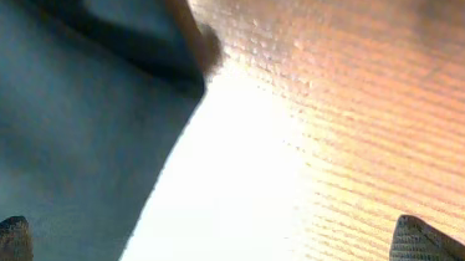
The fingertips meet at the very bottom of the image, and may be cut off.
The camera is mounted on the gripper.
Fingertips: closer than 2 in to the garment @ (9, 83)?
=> no
